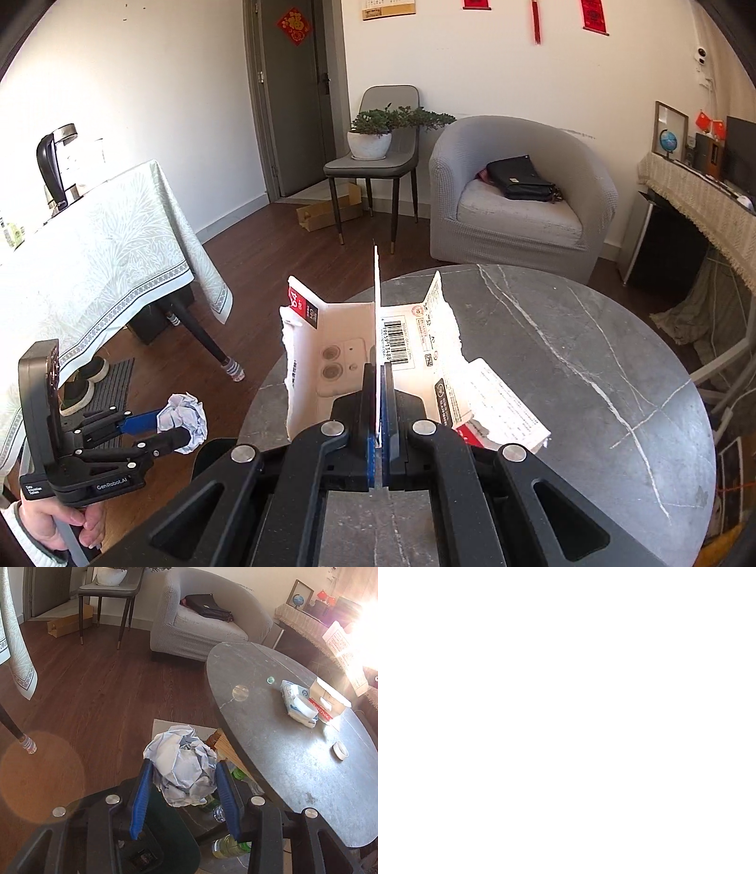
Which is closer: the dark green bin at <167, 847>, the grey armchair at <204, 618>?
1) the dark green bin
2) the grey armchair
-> 1)
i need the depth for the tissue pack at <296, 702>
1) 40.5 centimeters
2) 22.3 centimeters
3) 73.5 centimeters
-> 2)
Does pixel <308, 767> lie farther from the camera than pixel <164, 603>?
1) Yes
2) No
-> 2)
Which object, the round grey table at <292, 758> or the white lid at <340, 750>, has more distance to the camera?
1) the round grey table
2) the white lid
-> 2)
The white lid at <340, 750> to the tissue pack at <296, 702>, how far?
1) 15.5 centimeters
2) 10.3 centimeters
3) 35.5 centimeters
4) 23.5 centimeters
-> 2)
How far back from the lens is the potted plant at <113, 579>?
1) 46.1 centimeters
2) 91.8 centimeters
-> 2)
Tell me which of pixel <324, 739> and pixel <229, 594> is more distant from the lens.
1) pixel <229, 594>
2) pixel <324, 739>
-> 1)
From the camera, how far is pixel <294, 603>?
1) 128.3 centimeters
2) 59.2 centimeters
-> 1)
